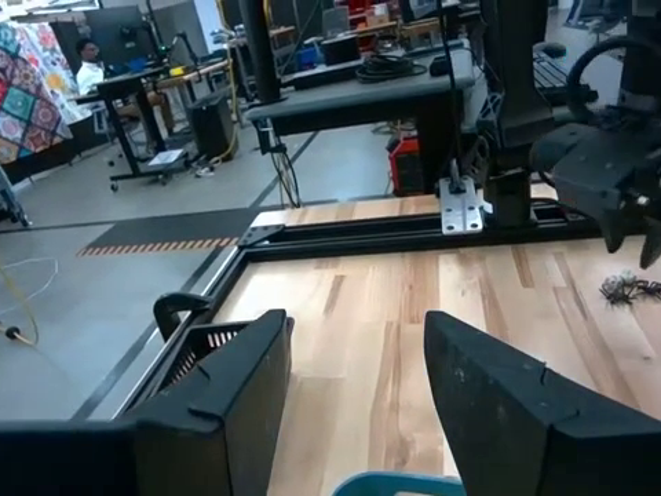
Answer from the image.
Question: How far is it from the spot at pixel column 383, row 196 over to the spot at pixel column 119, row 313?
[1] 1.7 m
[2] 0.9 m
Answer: 1

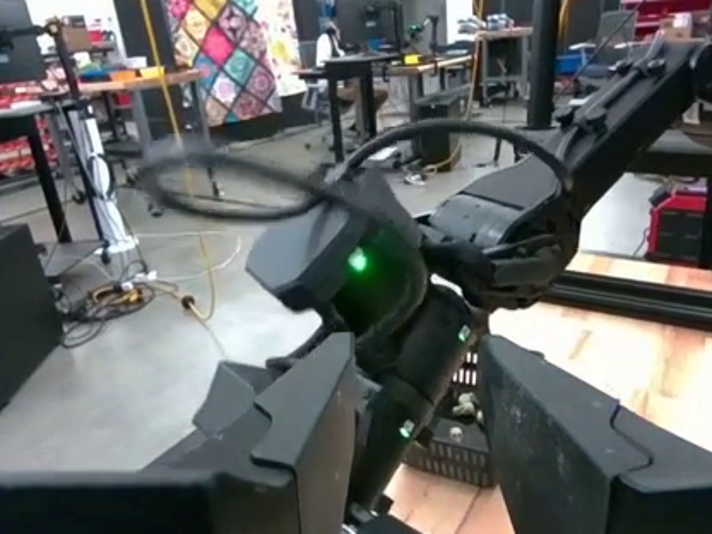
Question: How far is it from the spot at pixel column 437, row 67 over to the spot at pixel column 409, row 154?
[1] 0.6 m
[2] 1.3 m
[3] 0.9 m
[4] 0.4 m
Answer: 3

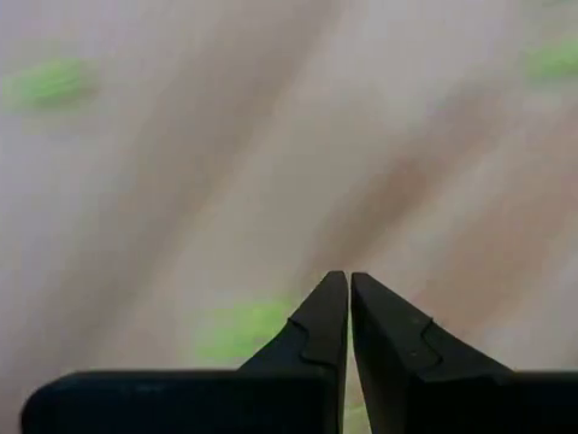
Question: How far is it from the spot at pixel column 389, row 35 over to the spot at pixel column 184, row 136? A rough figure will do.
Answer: 0.1 m

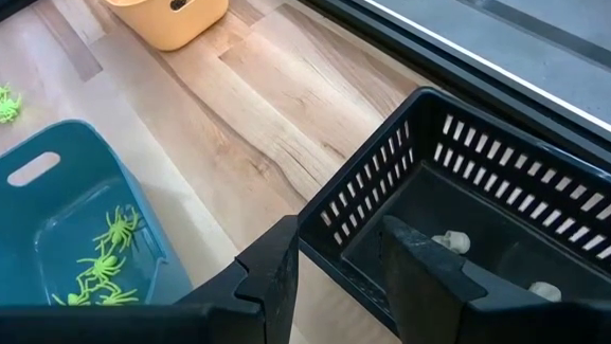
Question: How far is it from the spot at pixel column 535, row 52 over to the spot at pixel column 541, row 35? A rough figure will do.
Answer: 0.1 m

